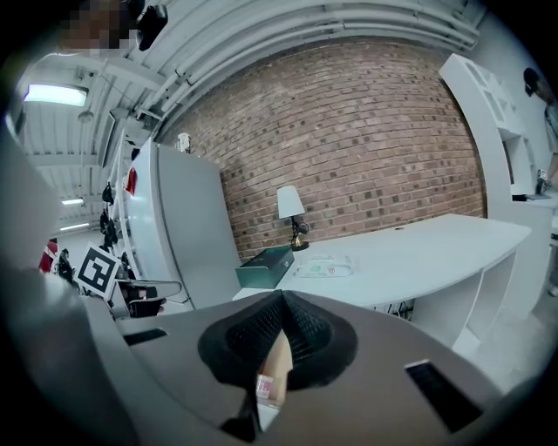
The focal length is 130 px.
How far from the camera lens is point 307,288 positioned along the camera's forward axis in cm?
37.4

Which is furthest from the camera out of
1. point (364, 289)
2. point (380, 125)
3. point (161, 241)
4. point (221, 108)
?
point (221, 108)

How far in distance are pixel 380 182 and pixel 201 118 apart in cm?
184.4

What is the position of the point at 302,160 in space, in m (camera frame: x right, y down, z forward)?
(0.169, -0.440, 0.873)

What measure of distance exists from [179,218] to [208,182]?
381 mm

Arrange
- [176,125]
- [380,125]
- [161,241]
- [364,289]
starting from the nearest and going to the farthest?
[364,289], [161,241], [380,125], [176,125]

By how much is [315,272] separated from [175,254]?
66.8cm

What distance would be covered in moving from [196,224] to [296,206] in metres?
0.625

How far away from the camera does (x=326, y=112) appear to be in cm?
77.1

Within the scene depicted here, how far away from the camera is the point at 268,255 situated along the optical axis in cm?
60.6

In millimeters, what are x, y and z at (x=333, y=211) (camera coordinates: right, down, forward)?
(374, -77, 849)

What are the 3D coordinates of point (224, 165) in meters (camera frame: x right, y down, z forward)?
(-0.485, -0.520, 1.083)

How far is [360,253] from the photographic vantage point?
20.57 inches

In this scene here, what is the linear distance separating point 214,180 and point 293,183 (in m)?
0.612

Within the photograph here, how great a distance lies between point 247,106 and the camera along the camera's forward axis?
0.954 metres

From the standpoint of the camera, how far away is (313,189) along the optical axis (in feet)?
2.866

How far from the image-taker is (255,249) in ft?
3.529

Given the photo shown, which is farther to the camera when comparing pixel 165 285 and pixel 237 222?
pixel 237 222

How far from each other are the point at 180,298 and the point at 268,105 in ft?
4.878

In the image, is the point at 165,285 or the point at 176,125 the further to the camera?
the point at 176,125

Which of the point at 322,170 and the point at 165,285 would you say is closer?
the point at 165,285

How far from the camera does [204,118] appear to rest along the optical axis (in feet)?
3.685

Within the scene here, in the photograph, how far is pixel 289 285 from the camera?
1.381 ft
